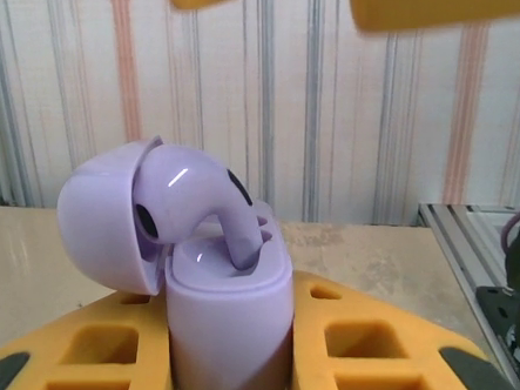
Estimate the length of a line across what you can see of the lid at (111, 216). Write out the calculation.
Physical span ≈ 2.2 cm
Endpoints: (108, 151), (115, 289)
Apparent span = √((115 − 108)² + (289 − 151)²) = 138 px
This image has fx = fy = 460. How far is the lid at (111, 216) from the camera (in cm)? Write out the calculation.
Distance = focal length × physical span / apparent span = 460 × 2.2 / 138 = 7.3 cm
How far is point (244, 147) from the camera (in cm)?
75.6
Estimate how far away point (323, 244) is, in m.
0.65
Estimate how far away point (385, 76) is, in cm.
68.8
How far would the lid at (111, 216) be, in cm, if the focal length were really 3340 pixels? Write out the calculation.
Distance = focal length × physical span / apparent span = 3340 × 2.2 / 138 = 53.2 cm
